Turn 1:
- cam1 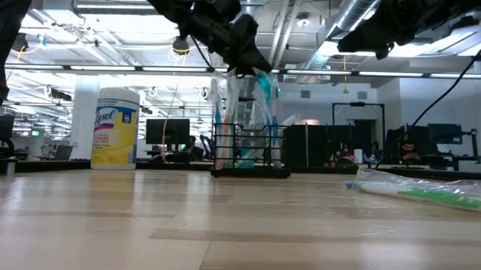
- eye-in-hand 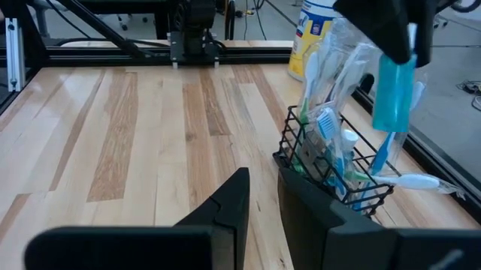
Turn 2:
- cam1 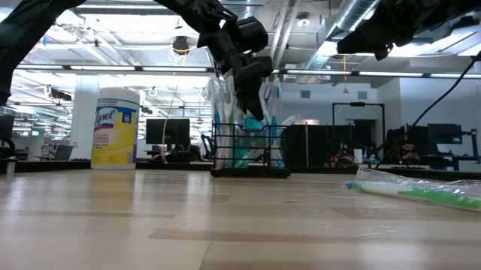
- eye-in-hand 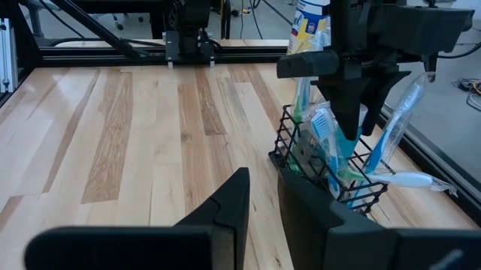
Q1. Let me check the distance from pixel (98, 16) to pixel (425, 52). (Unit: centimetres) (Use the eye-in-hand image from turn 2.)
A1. 108.6cm

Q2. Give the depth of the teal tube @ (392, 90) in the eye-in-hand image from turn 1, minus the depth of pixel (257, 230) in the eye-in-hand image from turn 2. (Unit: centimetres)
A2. -10.8cm

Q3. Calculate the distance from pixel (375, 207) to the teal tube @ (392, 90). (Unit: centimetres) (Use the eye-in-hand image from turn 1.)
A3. 16.3cm

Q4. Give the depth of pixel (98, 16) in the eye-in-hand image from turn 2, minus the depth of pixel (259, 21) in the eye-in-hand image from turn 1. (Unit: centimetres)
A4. -248.7cm

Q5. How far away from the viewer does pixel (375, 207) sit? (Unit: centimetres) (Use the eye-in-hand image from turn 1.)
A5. 29.8cm

